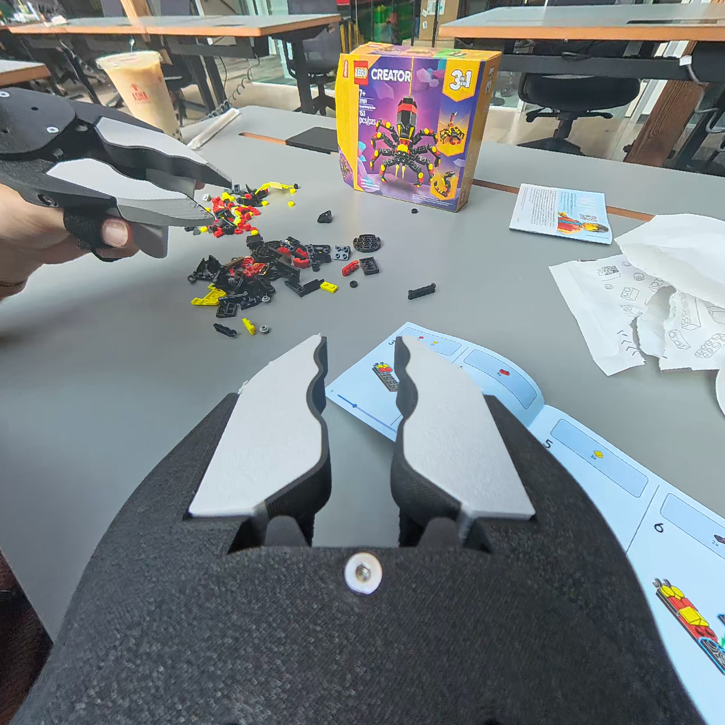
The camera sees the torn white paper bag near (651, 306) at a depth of 26.0 cm.
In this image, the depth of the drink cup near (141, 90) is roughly 50.4 cm.
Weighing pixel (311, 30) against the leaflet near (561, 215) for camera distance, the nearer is the leaflet near (561, 215).
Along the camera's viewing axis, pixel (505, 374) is 20.9 cm out.
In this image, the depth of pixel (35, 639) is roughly 16.1 cm.
